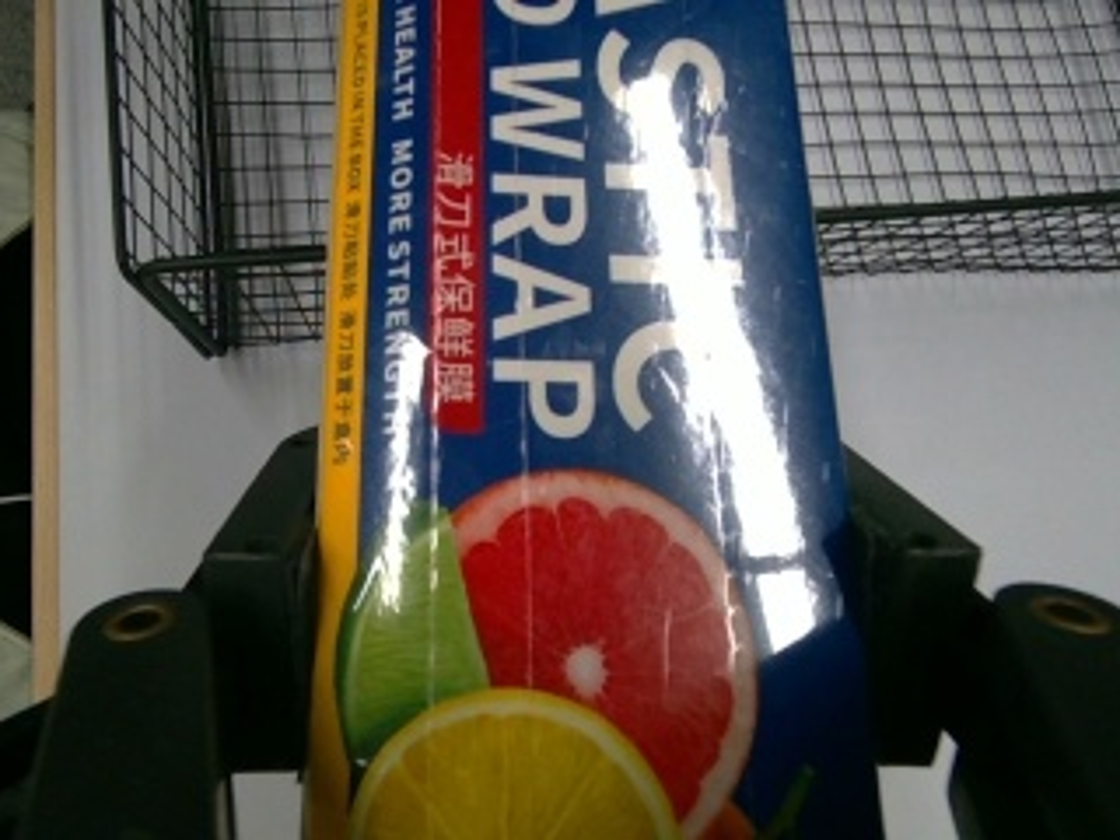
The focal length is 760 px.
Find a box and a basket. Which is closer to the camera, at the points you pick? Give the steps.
Box: pixel (586, 351), depth ≈ 6.8 cm
Basket: pixel (967, 159), depth ≈ 29.0 cm
Depths: 6.8 < 29.0
Closer: box
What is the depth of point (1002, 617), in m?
0.061
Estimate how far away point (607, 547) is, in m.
0.064
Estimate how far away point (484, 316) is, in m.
0.069
